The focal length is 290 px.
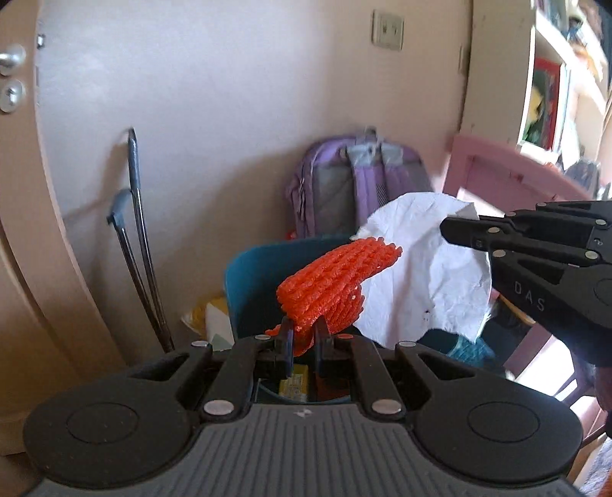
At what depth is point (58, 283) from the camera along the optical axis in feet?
1.29

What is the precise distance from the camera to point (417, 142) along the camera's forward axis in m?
0.65

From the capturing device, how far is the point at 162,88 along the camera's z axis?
0.40 meters

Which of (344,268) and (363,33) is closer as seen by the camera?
(344,268)

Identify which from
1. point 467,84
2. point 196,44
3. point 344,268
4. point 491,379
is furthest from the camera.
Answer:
point 467,84

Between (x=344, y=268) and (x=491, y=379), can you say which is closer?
(x=491, y=379)

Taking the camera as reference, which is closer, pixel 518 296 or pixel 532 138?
pixel 518 296

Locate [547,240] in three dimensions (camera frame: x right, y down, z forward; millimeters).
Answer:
(143, -8, 120)

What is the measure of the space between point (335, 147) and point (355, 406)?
533 mm

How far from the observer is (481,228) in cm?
13.9

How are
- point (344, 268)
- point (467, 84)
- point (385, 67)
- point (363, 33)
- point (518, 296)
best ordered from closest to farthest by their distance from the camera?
point (518, 296) → point (344, 268) → point (363, 33) → point (385, 67) → point (467, 84)

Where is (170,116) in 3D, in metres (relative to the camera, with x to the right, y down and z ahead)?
(-0.239, -0.250, 0.436)

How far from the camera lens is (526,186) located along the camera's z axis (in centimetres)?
50.1

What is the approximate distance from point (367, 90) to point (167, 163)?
444mm

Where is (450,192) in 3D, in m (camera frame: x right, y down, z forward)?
(0.415, -0.171, 0.717)

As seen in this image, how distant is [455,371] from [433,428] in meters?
0.03

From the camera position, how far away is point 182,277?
2.051ft

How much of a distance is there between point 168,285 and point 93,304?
193 millimetres

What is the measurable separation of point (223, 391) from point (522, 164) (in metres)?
0.70

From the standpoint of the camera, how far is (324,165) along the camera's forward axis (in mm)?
527

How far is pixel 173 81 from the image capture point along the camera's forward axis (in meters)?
0.40

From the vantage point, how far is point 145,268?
0.52m

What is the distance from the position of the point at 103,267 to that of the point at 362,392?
657mm
